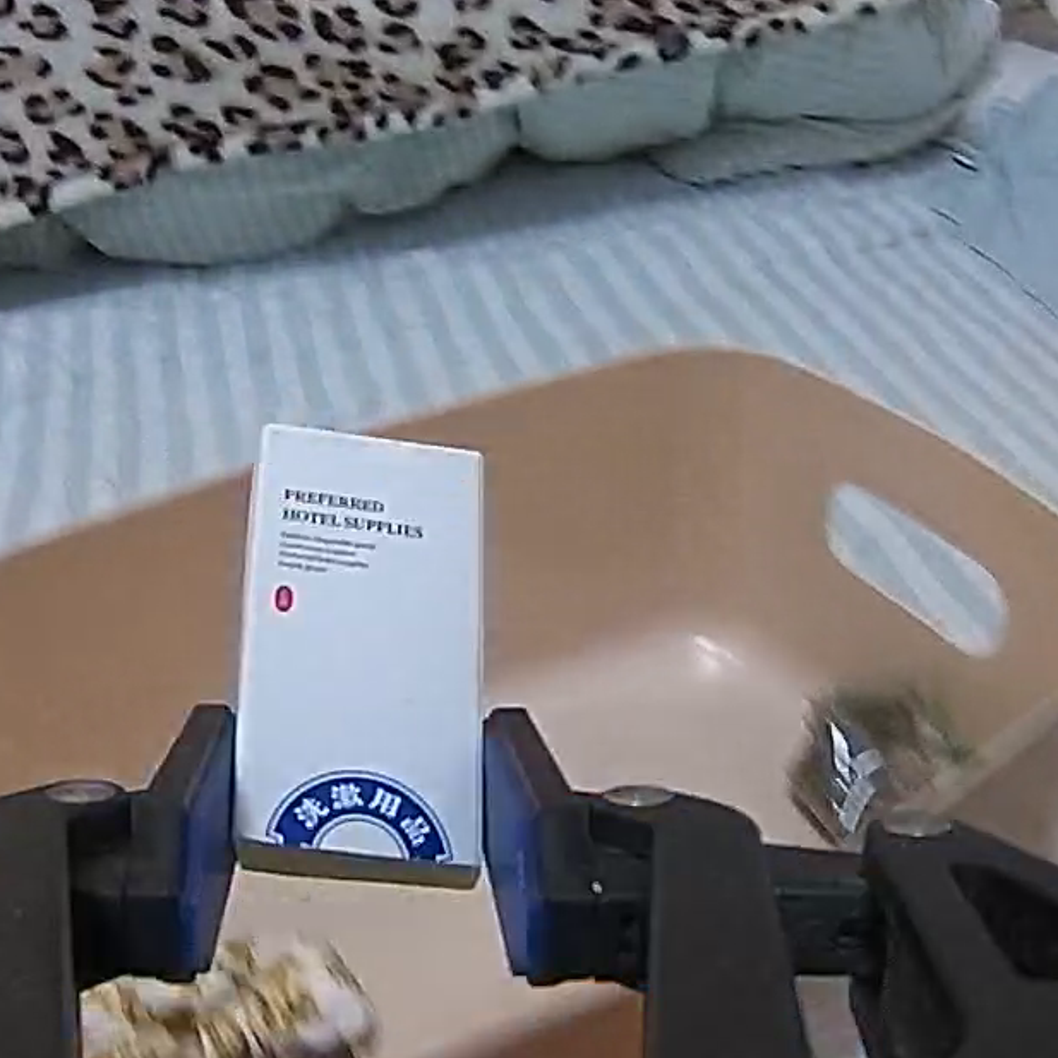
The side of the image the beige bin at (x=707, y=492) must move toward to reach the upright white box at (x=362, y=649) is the left.
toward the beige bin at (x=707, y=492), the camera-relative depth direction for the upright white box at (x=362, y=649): farther
